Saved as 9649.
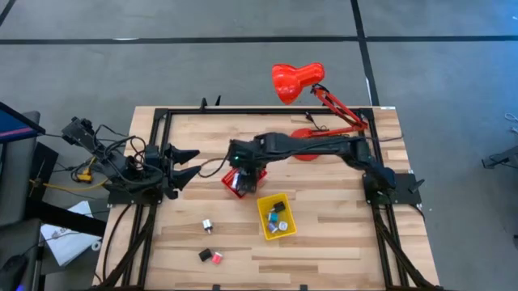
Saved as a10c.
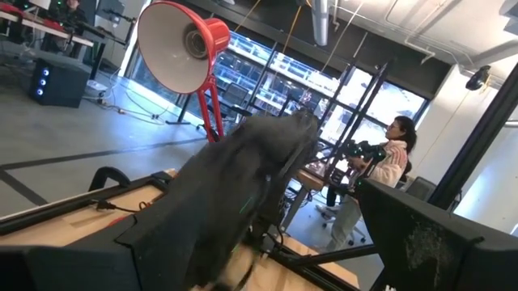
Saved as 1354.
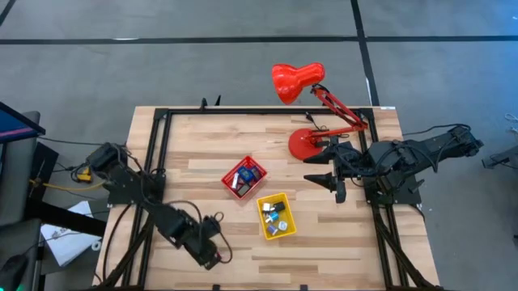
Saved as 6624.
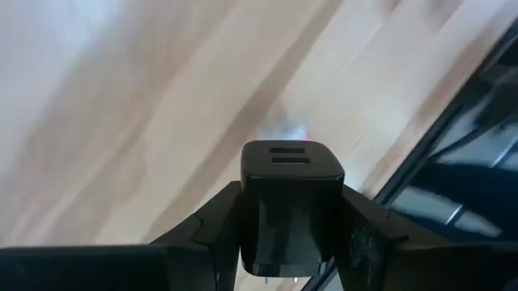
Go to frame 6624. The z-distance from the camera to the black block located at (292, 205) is 0.08 meters.
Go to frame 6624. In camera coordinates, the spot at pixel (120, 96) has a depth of 0.15 meters.
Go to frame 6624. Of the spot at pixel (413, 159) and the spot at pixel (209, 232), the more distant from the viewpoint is the spot at pixel (413, 159).
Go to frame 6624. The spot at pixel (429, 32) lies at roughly 0.20 meters from the camera.
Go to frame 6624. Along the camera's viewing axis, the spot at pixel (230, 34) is 0.16 meters out.
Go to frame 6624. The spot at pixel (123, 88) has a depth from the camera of 0.15 meters.
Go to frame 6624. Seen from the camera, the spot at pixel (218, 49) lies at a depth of 0.16 meters.
